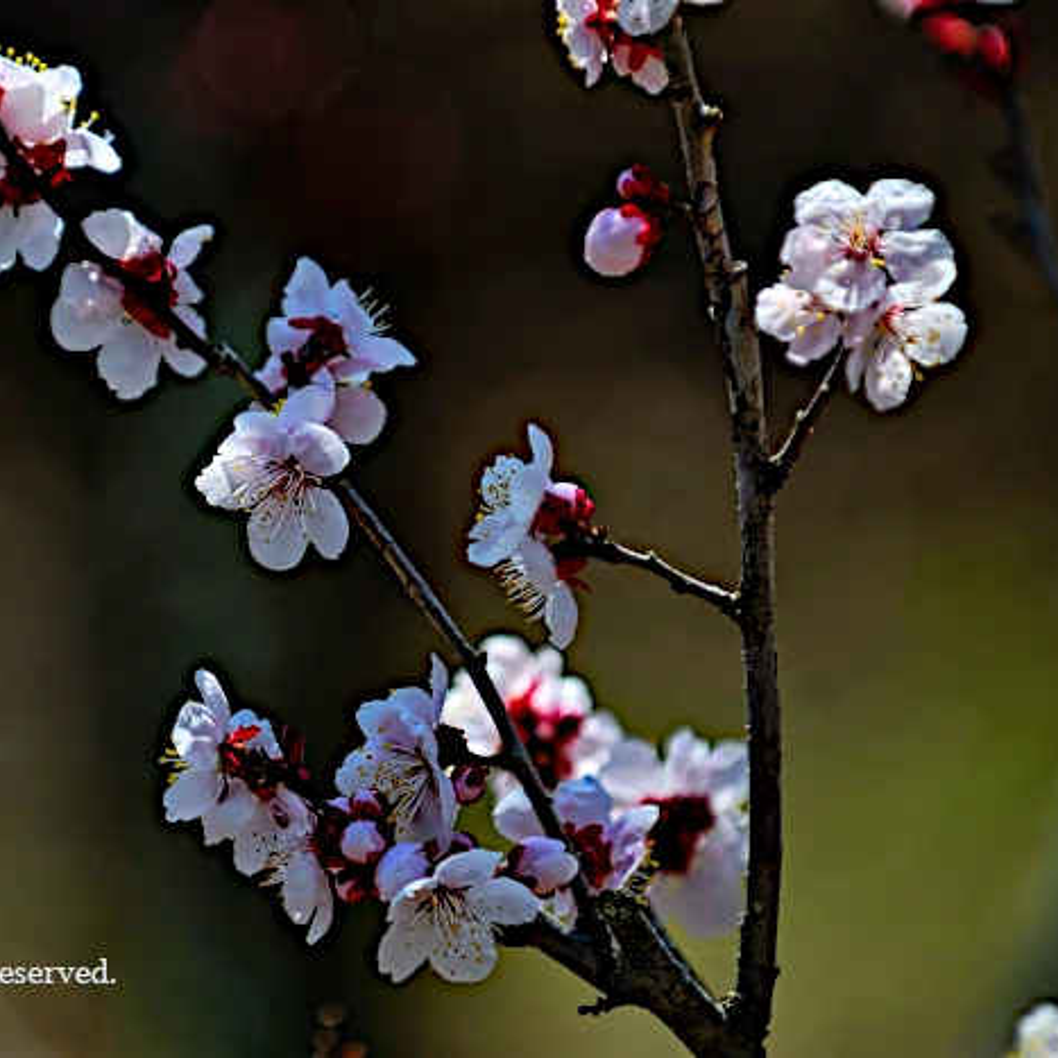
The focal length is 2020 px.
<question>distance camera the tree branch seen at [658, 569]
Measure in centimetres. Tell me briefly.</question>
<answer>From the viewpoint of this photo, the tree branch seen at [658, 569] is 30.1 cm away.</answer>
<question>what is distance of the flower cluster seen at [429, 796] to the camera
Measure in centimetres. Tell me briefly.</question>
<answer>Measured from the camera, the flower cluster seen at [429, 796] is 30.2 cm away.</answer>
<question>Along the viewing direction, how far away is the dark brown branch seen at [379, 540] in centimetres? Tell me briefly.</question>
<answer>Looking through the camera, the dark brown branch seen at [379, 540] is about 30.8 cm away.</answer>
